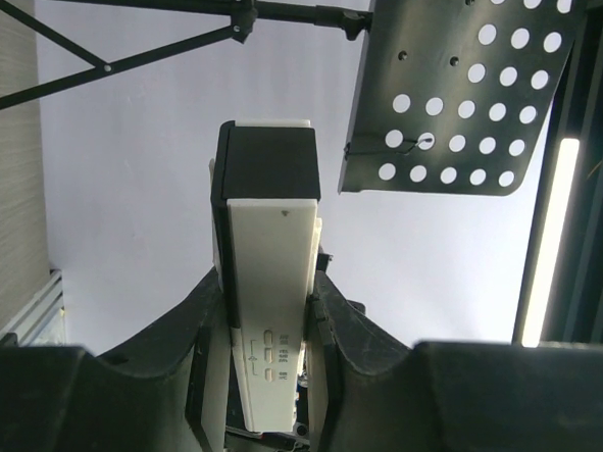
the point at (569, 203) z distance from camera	248.2 centimetres.
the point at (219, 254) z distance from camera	10.7 centimetres.
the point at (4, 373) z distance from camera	3.2 centimetres.
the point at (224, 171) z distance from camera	9.8 centimetres.
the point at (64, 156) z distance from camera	70.7 centimetres.
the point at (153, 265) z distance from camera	79.5 centimetres.
